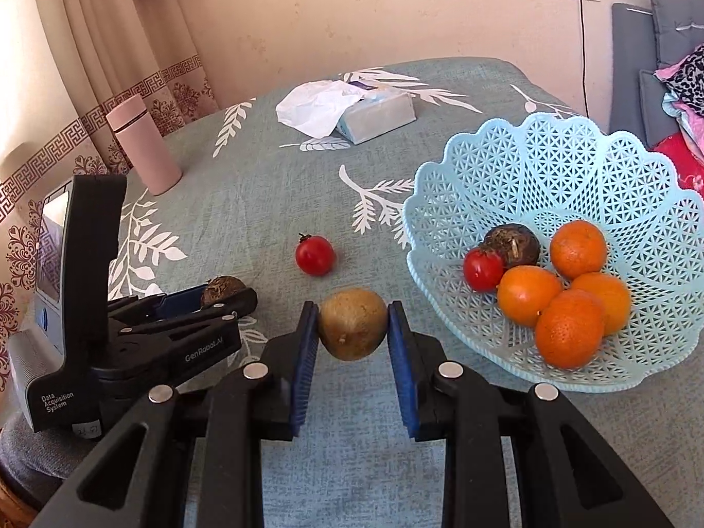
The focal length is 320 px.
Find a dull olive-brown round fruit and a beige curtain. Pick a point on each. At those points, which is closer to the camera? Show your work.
Dull olive-brown round fruit: pixel (352, 323), depth: about 10.7 cm
Beige curtain: pixel (112, 50), depth: about 54.1 cm
Compare the depths: 10.7 < 54.1
Closer to the camera: dull olive-brown round fruit
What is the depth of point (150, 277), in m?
0.292
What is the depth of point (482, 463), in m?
0.045
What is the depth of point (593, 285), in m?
0.135
